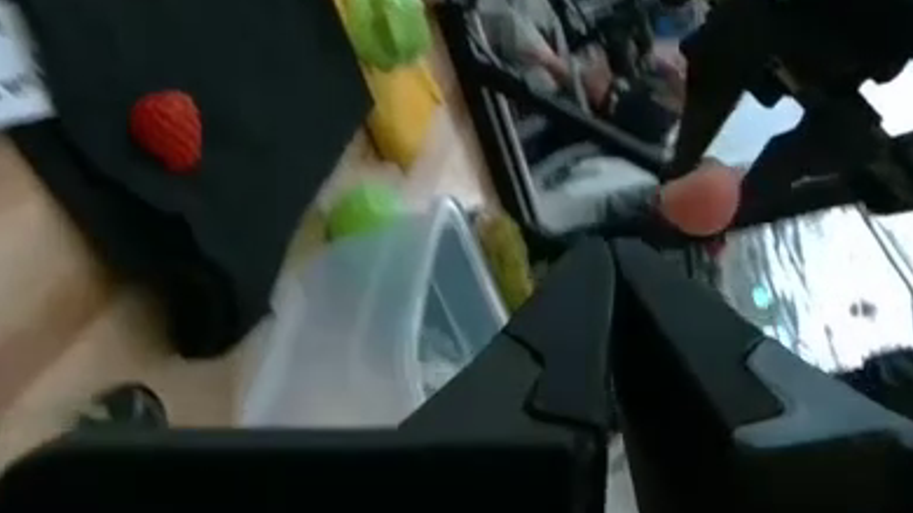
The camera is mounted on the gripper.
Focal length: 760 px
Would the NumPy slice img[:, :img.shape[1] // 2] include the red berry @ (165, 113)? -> yes
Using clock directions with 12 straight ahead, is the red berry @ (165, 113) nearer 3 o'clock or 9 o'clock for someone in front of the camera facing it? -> 3 o'clock
